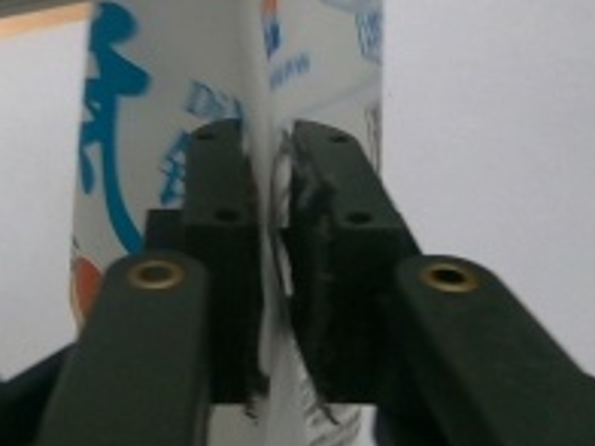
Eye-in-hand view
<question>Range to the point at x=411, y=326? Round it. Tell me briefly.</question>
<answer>The scene depth at the point at x=411, y=326 is 7 centimeters.</answer>
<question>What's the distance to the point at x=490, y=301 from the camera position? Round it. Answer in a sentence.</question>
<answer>In camera coordinates, the point at x=490, y=301 has a depth of 7 centimeters.</answer>
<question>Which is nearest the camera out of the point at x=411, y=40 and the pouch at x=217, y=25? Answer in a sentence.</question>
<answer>Depth-wise, of the point at x=411, y=40 and the pouch at x=217, y=25, the nearer is the pouch at x=217, y=25.</answer>
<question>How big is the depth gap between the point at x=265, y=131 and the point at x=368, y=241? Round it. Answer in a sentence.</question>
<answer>With the point at x=368, y=241 set to zero depth, the point at x=265, y=131 sits at 2 centimeters.</answer>
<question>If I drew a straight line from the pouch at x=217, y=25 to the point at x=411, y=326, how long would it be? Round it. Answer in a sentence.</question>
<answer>The 3D distance between the pouch at x=217, y=25 and the point at x=411, y=326 comes to 6 centimeters.</answer>
